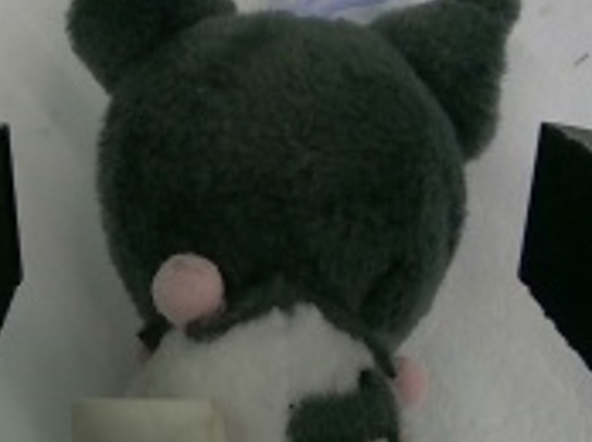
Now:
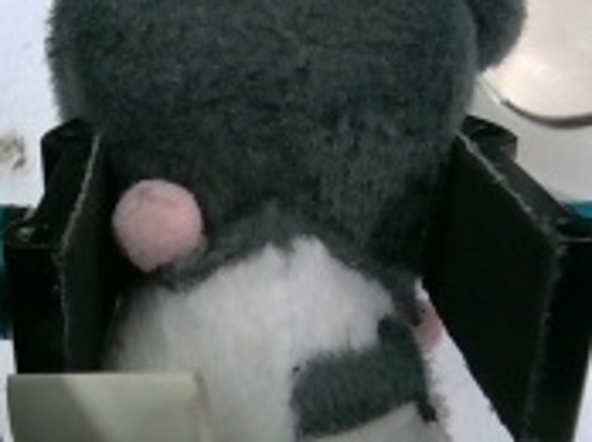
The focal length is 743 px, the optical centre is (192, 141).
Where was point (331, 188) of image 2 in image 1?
moved
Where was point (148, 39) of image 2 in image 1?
moved
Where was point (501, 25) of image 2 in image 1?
on the gripper
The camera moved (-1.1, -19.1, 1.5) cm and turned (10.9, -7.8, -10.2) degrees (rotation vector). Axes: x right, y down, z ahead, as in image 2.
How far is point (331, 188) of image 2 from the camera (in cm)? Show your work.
Same point in image 1: it moved, so can't triangulate
Depth by eye ≈ 7.3 cm
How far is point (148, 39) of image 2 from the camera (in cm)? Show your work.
Same point in image 1: it moved, so can't triangulate
Depth by eye ≈ 7.3 cm
